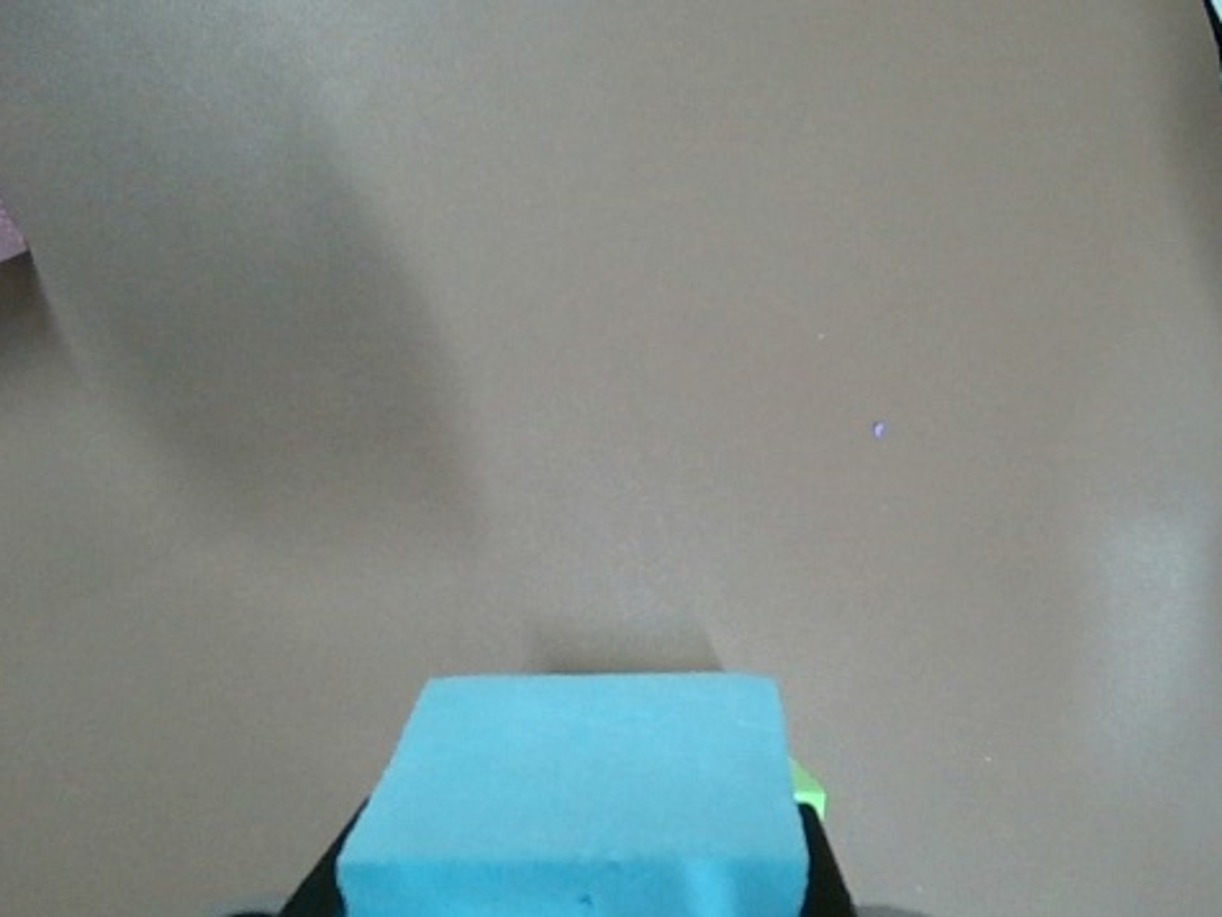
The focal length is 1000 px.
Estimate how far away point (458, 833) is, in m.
0.124
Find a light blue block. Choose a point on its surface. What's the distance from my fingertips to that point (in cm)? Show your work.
Where the fingertips would meet: pixel (589, 880), depth ≈ 16.4 cm
Light blue block: pixel (573, 866), depth ≈ 12.0 cm
Ahead = object depth - fingertip depth = 12.0 - 16.4 = -4.4 cm
Right of the fingertips ≈ 0.1 cm
Down from the fingertips ≈ -1.8 cm
Straight-line distance = √(ahead² + right² + down²) = √((-4.4)² + 0.1² + (-1.8)²) = 4.8 cm
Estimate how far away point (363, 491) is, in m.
0.316
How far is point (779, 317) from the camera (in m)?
0.342
